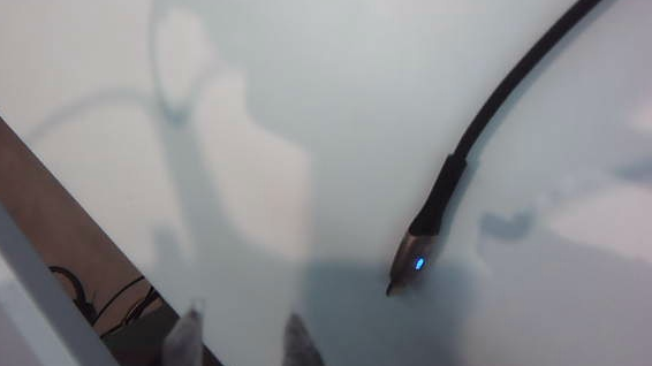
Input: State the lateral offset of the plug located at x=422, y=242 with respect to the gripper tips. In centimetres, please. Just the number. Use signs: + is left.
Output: -4.7
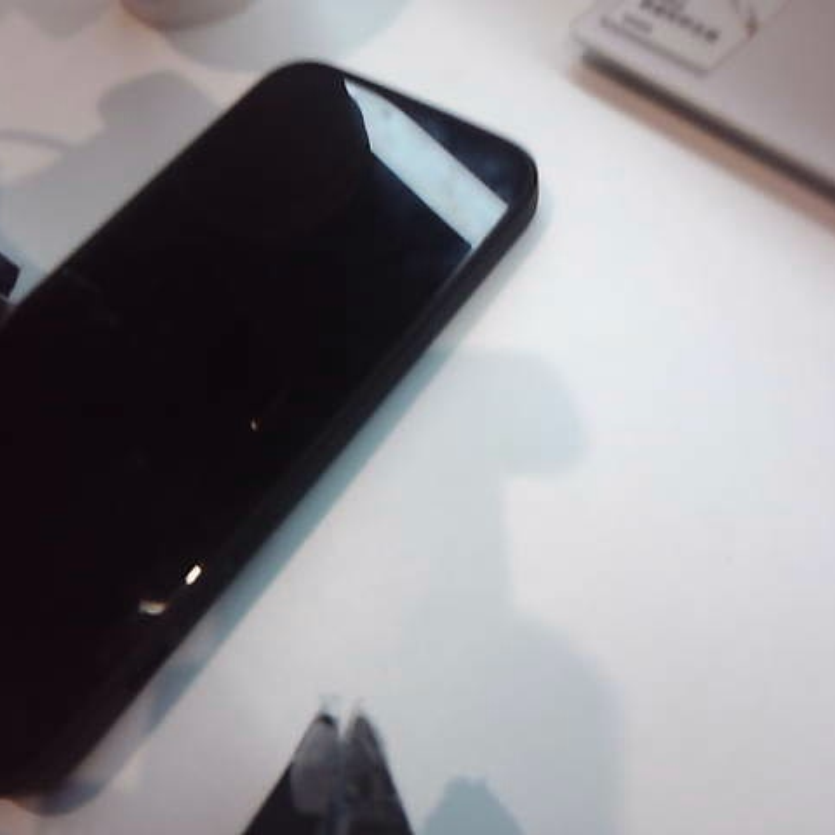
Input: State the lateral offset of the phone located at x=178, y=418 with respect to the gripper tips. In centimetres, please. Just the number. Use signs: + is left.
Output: 3.8
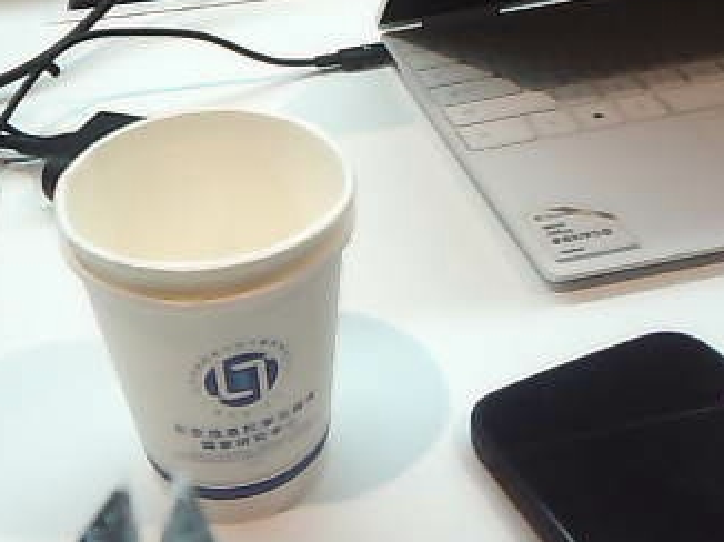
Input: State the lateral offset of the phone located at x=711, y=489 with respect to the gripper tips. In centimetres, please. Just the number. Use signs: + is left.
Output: -12.4
